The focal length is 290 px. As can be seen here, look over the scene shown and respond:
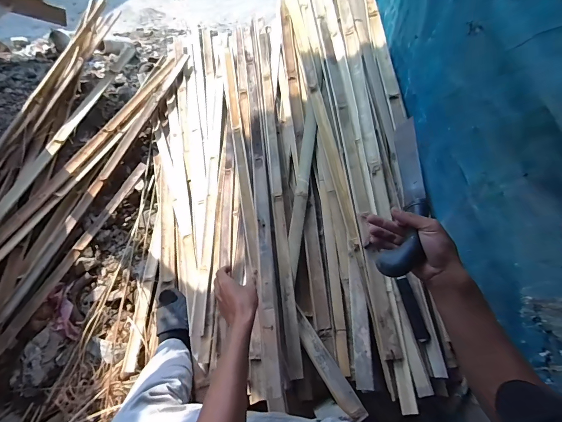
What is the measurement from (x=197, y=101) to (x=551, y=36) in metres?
1.180

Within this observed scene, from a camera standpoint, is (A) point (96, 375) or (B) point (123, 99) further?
(B) point (123, 99)

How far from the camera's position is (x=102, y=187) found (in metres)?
1.160

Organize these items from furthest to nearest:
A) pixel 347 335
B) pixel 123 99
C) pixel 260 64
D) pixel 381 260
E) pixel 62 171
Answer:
1. pixel 123 99
2. pixel 260 64
3. pixel 62 171
4. pixel 347 335
5. pixel 381 260

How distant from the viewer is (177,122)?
4.256 ft

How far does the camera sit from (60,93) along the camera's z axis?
3.836ft

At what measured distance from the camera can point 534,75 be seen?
56.7 centimetres

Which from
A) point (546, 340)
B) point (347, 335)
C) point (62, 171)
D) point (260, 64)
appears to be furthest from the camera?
point (260, 64)

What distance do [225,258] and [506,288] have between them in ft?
2.426

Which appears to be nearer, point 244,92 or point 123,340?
point 123,340

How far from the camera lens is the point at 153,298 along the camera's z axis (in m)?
1.067

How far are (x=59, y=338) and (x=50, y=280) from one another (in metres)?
0.206

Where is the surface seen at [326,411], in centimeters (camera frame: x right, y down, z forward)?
(11.8, 51.5, 75.6)

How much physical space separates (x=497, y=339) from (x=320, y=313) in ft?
1.636

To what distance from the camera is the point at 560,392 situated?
1.575 ft

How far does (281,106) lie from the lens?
1217 mm

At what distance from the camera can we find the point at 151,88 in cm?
134.0

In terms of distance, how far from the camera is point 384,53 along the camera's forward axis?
106.3 cm

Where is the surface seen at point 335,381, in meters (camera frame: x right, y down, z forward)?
(0.139, 0.434, 0.749)

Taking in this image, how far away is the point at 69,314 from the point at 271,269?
79.6 centimetres

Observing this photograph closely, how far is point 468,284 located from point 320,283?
0.499 metres

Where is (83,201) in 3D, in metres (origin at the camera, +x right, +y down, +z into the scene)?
(-0.757, -0.036, 1.129)

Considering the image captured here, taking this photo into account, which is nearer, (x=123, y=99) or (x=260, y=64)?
(x=260, y=64)
